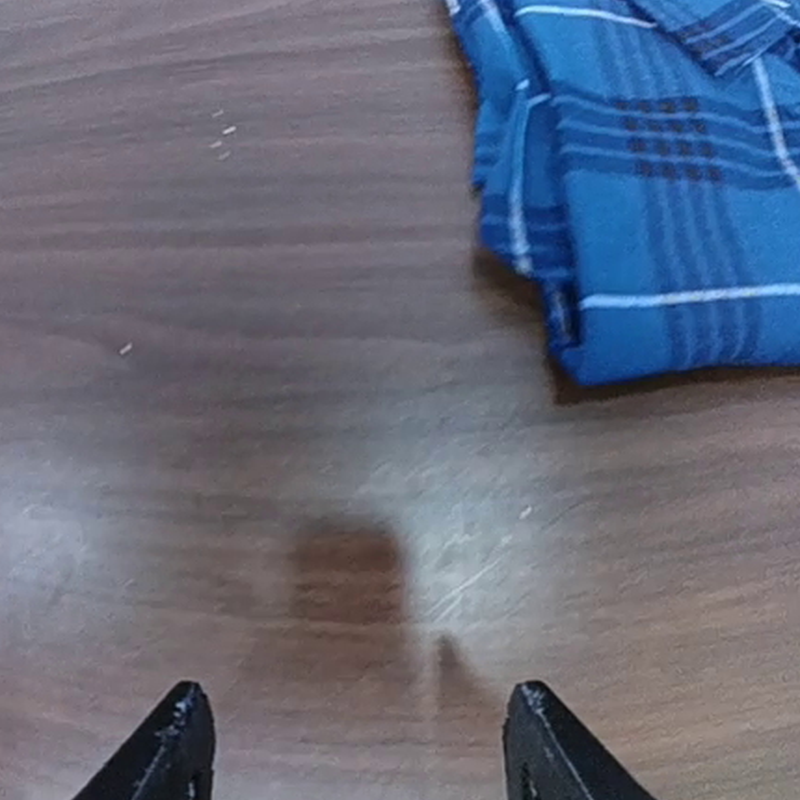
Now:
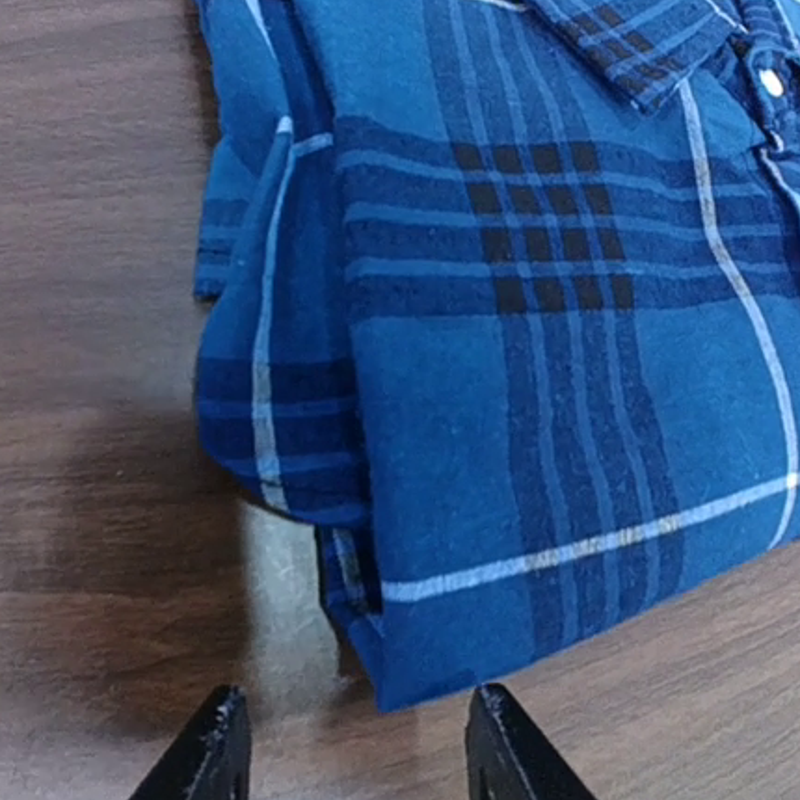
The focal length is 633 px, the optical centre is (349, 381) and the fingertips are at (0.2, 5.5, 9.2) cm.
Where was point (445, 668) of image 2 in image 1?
[617, 352]
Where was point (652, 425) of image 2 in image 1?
[735, 241]
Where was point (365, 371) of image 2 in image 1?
[570, 196]
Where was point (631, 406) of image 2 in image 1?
[722, 230]
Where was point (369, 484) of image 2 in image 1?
[573, 256]
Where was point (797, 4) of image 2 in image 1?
out of view
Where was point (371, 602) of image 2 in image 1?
[575, 336]
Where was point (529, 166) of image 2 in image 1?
[656, 109]
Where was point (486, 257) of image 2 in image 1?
[632, 150]
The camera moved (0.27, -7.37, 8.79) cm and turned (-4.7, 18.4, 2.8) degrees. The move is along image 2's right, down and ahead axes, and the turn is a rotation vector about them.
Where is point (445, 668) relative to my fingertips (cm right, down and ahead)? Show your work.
In image 1: (617, 352)
Lens distortion: large, but it has little effect on this depth
Without the rotation = (617, 352) rotated by (4.7, -18.4, -2.8) degrees = (398, 296)
Parallax in y = 296 - 668 = -372 px
Pixels from centre = 296 - 381 = -85 px
Depth = (focal length · move down - pixels from centre · move ahead) / parallax = (633 · (-7.37) - (-85) · 8.79) / (-372) = (-4665.21 - (-747.15)) / (-372) = -3918.06 / (-372) = 10.5 cm
Right of the camera ≈ 1.7 cm
Down from the camera ≈ 5.2 cm
From the fingertips = (right, down, depth) - fingertips = (1.7, 5.2, 10.5) - (0.2, 5.5, 9.2) = (1.5, -0.3, 1.3) cm
Between the fingers? maybe
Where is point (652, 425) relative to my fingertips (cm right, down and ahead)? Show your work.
In image 1: (735, 241)
Lens distortion: too large to triangulate
Estimated depth ≈ 11.1 cm
Right of the camera ≈ 5.8 cm
Down from the camera ≈ 0.8 cm
From the fingertips = (right, down, depth) - fingertips = (5.8, 0.8, 11.1) - (0.2, 5.5, 9.2) = (5.6, -4.7, 1.9) cm
Between the fingers? no
